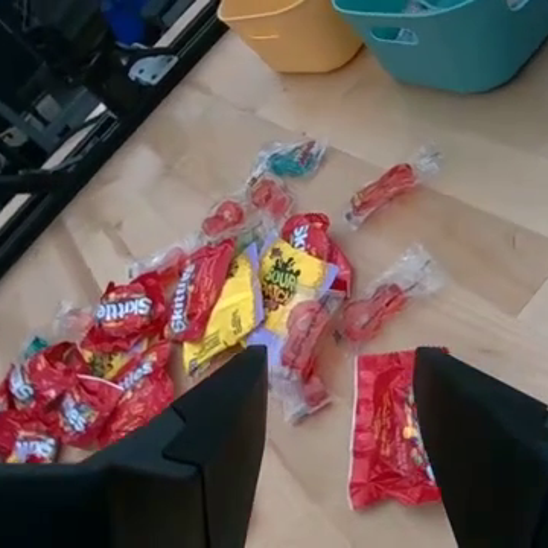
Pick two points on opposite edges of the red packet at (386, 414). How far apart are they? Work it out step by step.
Physical span ≈ 7.5 cm
Endpoints: (381, 355), (395, 498)
Span in pixels = sqrt((395 - 381)^2 + (498 - 355)^2) = 144 px
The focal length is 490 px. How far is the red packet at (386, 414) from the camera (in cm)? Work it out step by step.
Distance from the camera = focal length * physical span / span in pixels = 490 * 7.5 / 144 = 25.5 cm
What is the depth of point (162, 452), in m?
0.060
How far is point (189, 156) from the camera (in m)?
0.534
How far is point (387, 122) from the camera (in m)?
0.387
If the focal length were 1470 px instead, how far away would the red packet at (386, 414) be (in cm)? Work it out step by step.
Distance from the camera = focal length * physical span / span in pixels = 1470 * 7.5 / 144 = 76.6 cm
